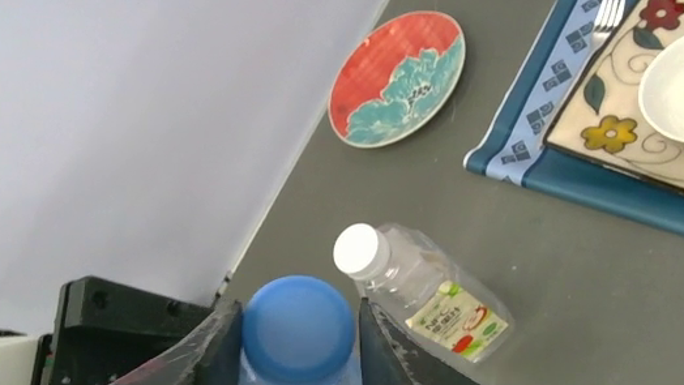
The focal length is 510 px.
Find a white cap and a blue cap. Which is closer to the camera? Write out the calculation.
White cap: pixel (358, 248), depth ≈ 37.8 cm
Blue cap: pixel (298, 326), depth ≈ 14.0 cm
Comparison: 14.0 < 37.8
Closer to the camera: blue cap
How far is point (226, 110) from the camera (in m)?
0.794
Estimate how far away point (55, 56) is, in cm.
62.9
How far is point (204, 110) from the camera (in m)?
0.772
